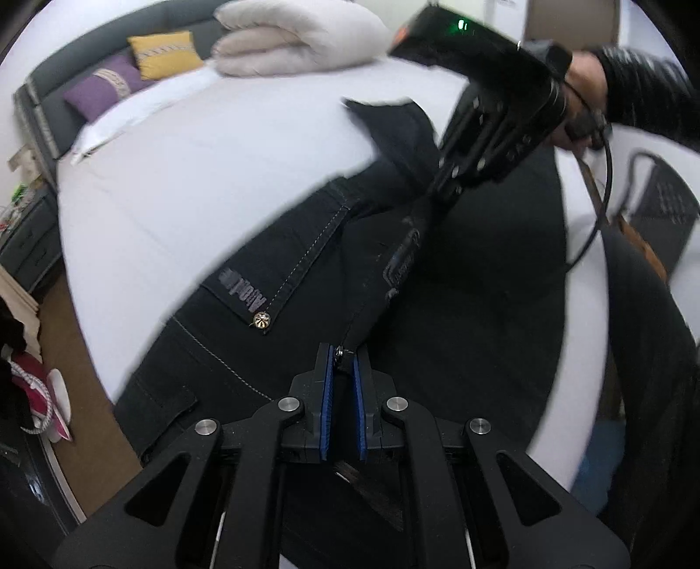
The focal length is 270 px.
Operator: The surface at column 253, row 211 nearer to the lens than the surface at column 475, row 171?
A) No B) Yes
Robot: A)
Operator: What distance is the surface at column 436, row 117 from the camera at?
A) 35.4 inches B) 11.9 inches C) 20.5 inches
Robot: C)
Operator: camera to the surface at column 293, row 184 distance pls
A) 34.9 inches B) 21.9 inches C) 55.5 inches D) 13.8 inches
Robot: D)
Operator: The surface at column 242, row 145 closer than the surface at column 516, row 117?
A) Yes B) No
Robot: B)
